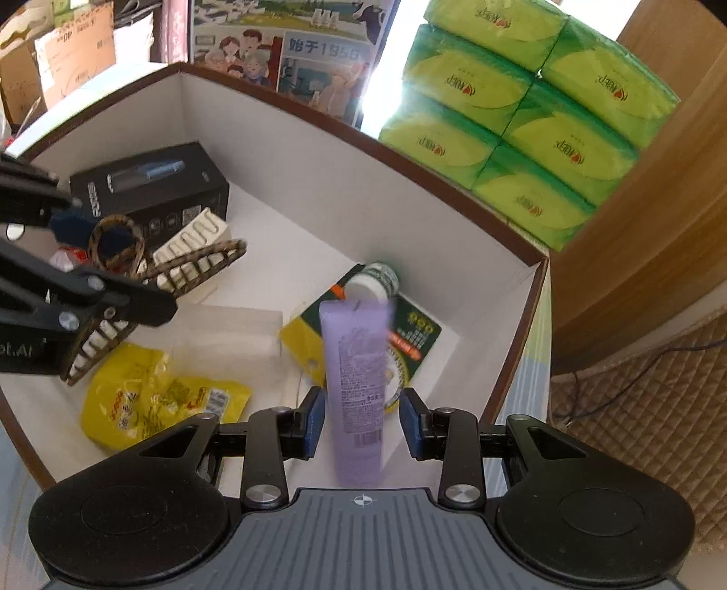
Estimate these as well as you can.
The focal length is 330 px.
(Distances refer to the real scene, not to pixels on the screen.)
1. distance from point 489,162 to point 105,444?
about 437 mm
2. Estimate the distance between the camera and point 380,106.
about 356 mm
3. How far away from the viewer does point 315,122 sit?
about 205 mm
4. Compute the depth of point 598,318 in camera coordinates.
about 626 mm
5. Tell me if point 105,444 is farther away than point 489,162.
no
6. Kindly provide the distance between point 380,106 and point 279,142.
about 191 mm
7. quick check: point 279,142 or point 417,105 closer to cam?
point 279,142
